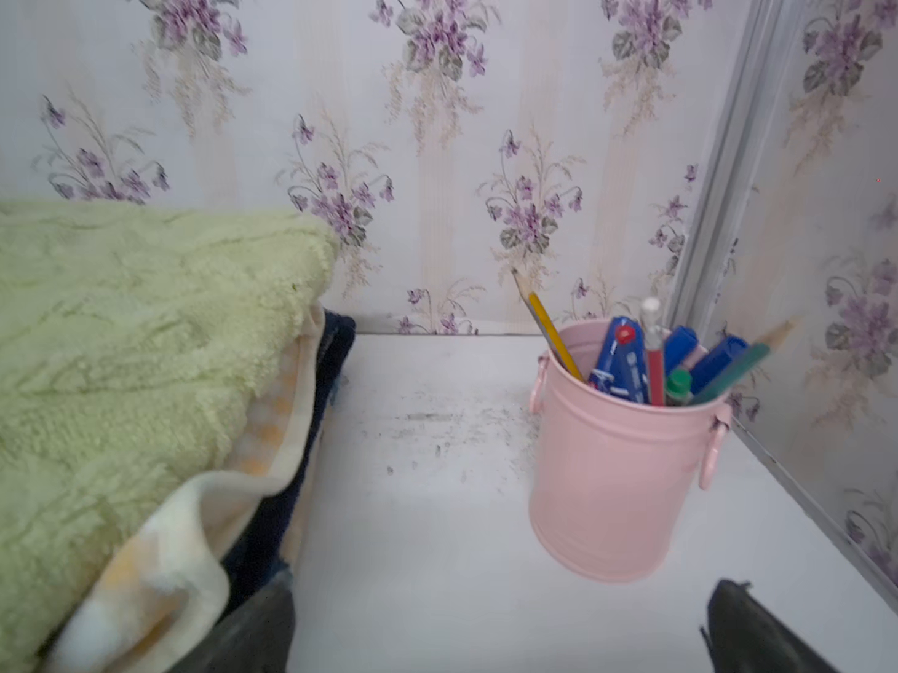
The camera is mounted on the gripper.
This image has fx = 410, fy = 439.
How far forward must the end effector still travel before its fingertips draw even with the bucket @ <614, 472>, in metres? 0.099
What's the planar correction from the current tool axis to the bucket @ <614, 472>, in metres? 0.059 to the right; 0.046 down
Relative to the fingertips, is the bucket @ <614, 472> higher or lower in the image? higher
